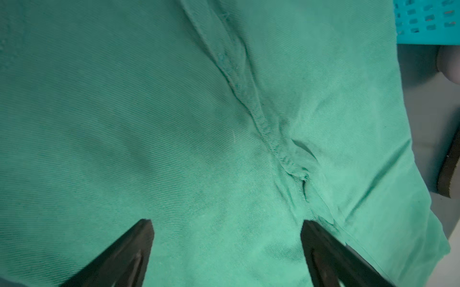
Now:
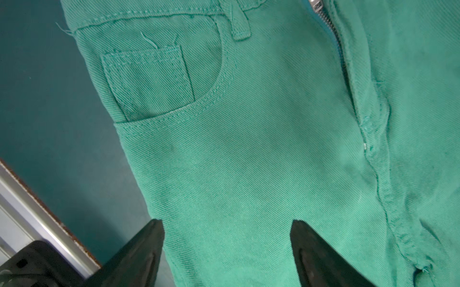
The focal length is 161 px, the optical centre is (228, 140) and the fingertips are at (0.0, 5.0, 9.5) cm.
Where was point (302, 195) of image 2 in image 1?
[185, 154]
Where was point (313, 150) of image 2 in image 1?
[181, 102]
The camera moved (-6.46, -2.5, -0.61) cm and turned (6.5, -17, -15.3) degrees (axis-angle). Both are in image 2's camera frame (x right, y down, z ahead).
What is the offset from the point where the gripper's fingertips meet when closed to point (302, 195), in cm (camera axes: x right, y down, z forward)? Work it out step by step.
Same point in image 1: (185, 154)
Lens distortion: small
Without the rotation = (185, 154) rotated by (-6.5, 17, 15.3) degrees = (229, 166)
Shift in x = 229 - 302 = -73 px
Pixels from centre = 229 - 228 = 1 px
Depth = (focal length * move right - pixels from centre * move ahead) / shift = (161 * (-6.46) - 1 * (-0.61)) / (-73) = (-1040.06 - (-0.61)) / (-73) = -1039.45 / (-73) = 14.2 cm
Right of the camera ≈ 6.5 cm
Down from the camera ≈ 4.5 cm
From the fingertips = (right, down, depth) - fingertips = (6.5, 4.5, 14.2) - (0.0, 5.0, 9.5) = (6.5, -0.5, 4.7) cm
Between the fingers? no
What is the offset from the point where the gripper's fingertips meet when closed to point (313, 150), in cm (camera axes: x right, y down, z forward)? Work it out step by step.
Same point in image 1: (181, 102)
Lens distortion: small
Without the rotation = (181, 102) rotated by (-6.5, 17, 15.3) degrees = (239, 117)
Shift in x = 239 - 313 = -74 px
Pixels from centre = 239 - 228 = 11 px
Depth = (focal length * move right - pixels from centre * move ahead) / shift = (161 * (-6.46) - 11 * (-0.61)) / (-74) = (-1040.06 - (-6.71)) / (-74) = -1033.35 / (-74) = 14.0 cm
Right of the camera = (x - centre x) * depth / focal length = (313 - 228) * 14.0 / 161 = 7.4 cm
Down from the camera = (y - centre y) * depth / focal length = (150 - 140) * 14.0 / 161 = 0.9 cm
From the fingertips = (right, down, depth) - fingertips = (7.4, 0.9, 14.0) - (0.0, 5.0, 9.5) = (7.4, -4.1, 4.5) cm
Between the fingers? no
